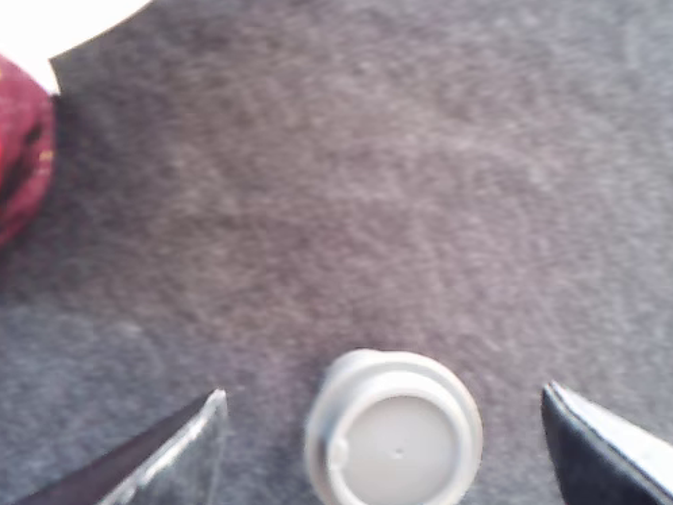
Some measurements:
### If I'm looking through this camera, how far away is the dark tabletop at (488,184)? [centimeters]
16.0 cm

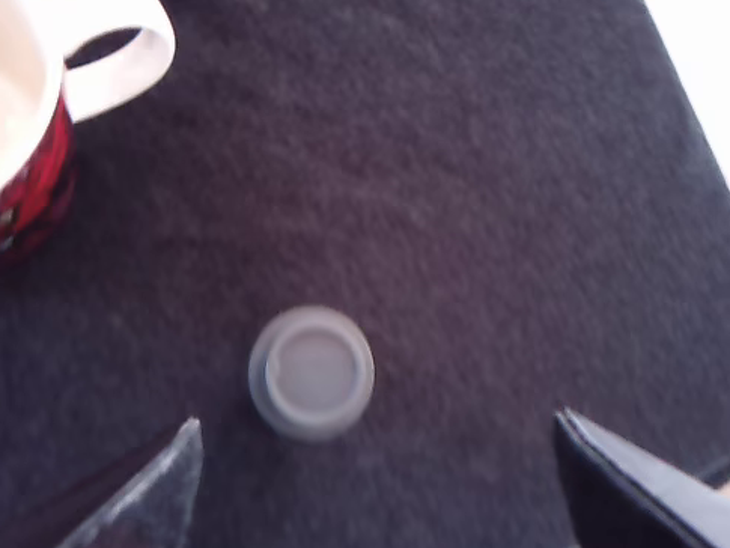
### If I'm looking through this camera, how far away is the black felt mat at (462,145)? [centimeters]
26.4 cm

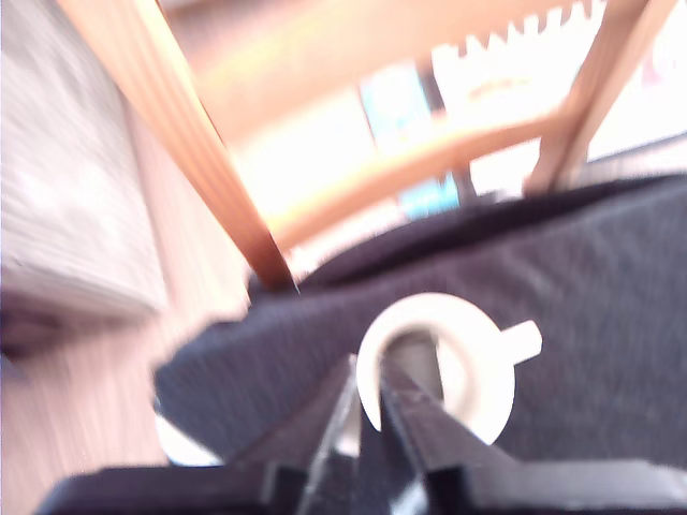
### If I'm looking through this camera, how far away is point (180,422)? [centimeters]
33.5 cm

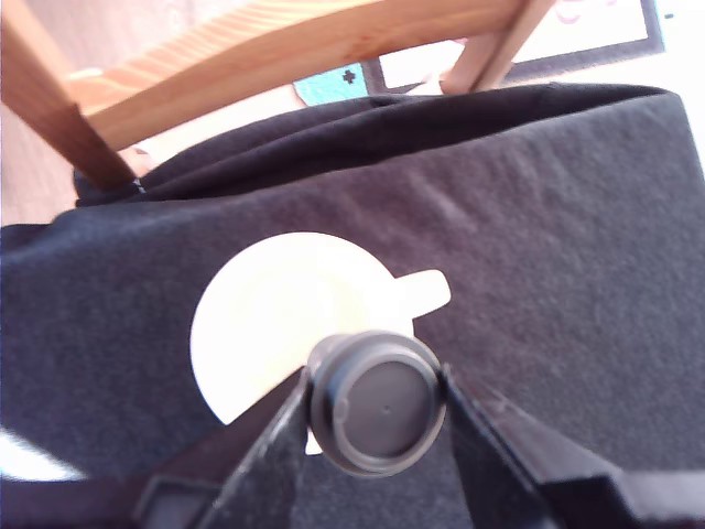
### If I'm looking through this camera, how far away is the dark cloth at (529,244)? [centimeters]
29.4 cm

